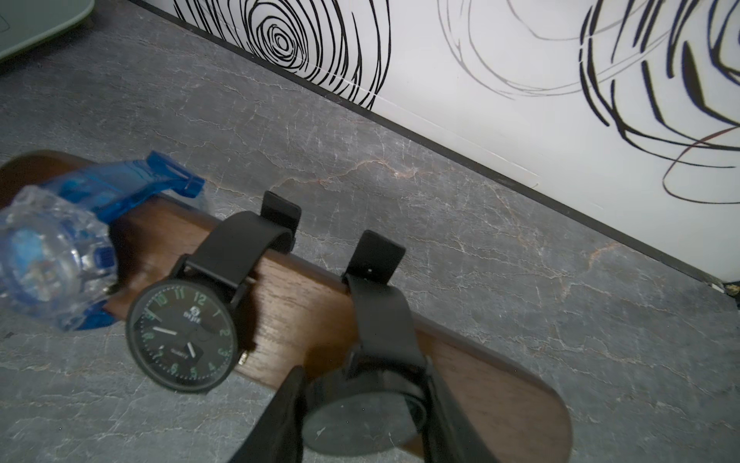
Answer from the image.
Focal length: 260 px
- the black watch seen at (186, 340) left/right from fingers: Left 6 cm.
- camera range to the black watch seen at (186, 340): 9 cm.
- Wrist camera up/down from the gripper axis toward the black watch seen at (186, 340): Up.
